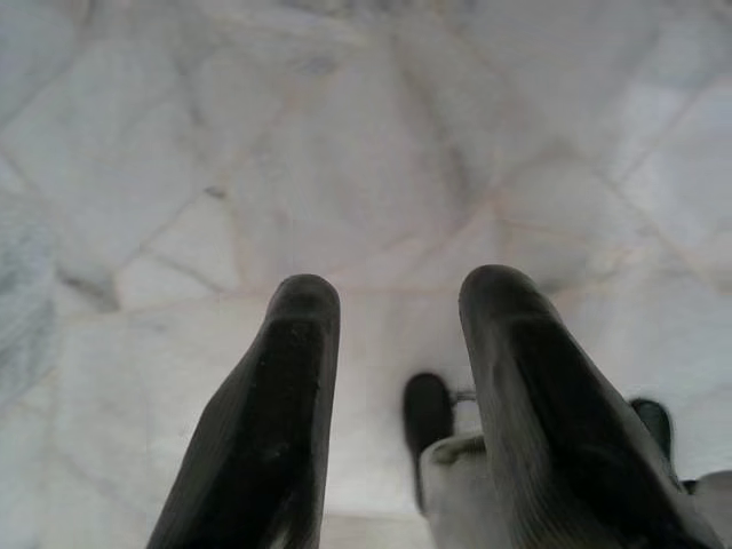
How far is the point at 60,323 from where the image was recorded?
27.10 inches

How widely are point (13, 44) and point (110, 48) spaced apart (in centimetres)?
19.4

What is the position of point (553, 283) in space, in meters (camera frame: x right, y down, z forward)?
(0.252, 0.007, 0.650)

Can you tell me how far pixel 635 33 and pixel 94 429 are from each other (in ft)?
3.420

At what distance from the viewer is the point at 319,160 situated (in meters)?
0.686

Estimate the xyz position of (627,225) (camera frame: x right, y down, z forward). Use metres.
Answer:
(0.359, -0.073, 0.654)

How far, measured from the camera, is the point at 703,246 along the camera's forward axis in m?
0.645

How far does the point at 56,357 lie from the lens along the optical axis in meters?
0.684

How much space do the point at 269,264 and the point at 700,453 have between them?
63.7 cm

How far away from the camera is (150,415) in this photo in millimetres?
669

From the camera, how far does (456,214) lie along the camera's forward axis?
0.666m

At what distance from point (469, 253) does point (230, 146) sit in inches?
15.36

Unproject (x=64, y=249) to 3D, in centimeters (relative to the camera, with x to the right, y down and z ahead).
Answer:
(-47.0, -4.3, 70.5)

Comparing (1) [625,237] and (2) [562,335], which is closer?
(2) [562,335]

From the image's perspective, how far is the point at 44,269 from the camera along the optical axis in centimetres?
70.1

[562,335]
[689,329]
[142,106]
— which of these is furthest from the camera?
[142,106]

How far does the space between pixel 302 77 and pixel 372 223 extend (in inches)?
10.08

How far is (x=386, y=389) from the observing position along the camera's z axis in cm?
65.1

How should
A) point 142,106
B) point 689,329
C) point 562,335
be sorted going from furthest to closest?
point 142,106 > point 689,329 > point 562,335

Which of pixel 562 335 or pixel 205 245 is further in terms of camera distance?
pixel 205 245

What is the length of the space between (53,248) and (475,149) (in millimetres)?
655

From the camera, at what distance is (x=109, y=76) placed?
31.41 inches
